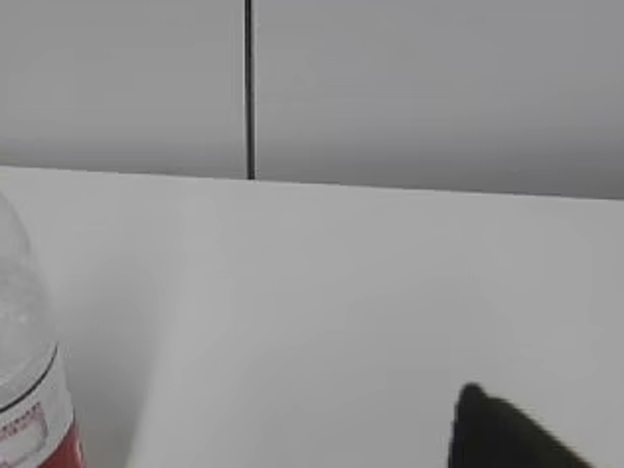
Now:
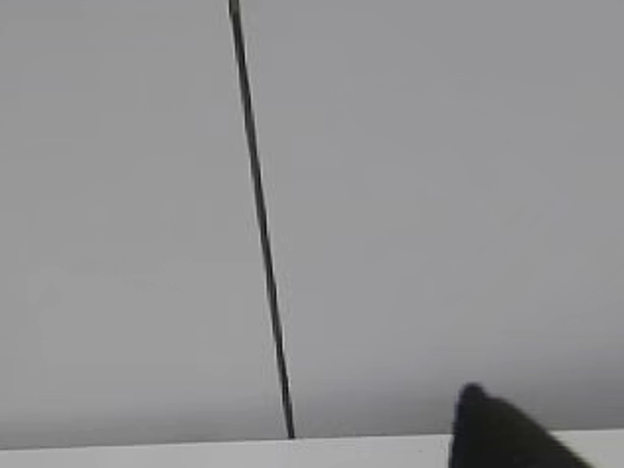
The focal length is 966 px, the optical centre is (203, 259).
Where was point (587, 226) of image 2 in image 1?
[549, 11]
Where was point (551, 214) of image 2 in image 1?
out of view
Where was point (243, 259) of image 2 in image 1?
[226, 10]
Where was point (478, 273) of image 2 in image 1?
[442, 46]
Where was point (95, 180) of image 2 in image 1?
out of view
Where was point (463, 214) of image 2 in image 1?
out of view
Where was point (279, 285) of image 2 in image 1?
[257, 38]
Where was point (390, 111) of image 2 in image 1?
out of view
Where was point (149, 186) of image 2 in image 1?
out of view
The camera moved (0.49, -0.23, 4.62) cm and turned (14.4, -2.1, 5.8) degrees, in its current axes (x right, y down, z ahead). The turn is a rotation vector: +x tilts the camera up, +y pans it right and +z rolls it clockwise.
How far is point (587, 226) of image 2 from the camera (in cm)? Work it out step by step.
In image 1: (549, 11)
Lens distortion: small
Corrected for the turn = (549, 11) rotated by (-14.4, 2.1, -5.8) degrees = (562, 223)
Parallax in x = 562 − 587 = -25 px
Pixels from centre = 562 − 203 = 359 px
Depth = (focal length × move right − pixels from centre × move ahead) ÷ parallax = (966 × 0.49 − 359 × 4.62) ÷ (-25) = (473.34 − 1658.58) ÷ (-25) = -1185.24 ÷ (-25) = 47.4 cm
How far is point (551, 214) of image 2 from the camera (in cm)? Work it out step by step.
In image 1: out of view, so can't triangulate
Depth ≈ 47.8 cm
